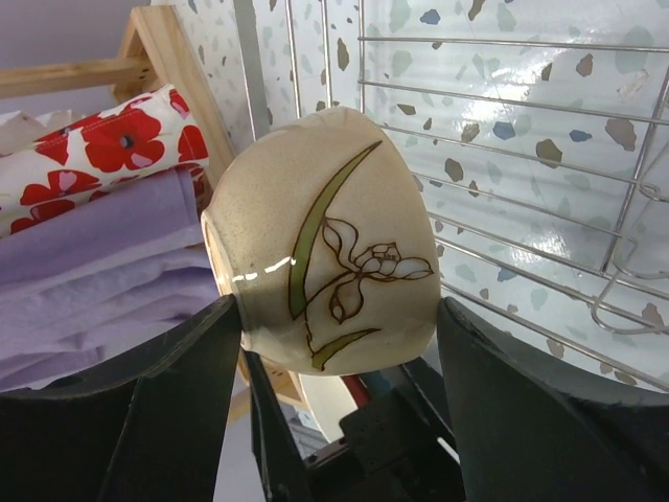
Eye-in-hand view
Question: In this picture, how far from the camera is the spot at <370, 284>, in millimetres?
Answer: 135 mm.

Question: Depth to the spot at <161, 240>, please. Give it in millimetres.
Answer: 351 mm.

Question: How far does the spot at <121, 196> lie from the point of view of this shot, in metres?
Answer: 0.38 m.

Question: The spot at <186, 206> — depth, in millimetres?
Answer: 414 mm.

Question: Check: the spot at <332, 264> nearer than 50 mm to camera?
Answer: No.

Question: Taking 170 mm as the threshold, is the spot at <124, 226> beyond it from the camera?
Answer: Yes.

